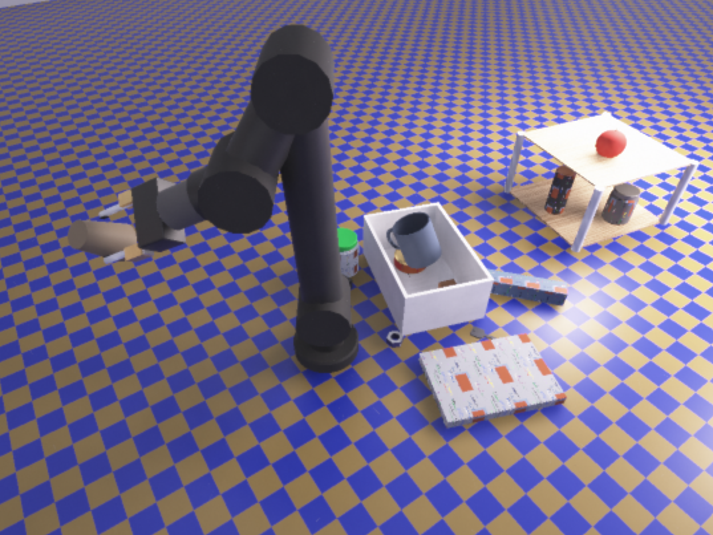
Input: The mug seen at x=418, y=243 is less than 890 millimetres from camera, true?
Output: No.
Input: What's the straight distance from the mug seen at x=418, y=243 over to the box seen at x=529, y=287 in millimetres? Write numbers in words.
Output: Two hundred seventy-nine millimetres.
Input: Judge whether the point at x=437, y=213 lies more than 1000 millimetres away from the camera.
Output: Yes.
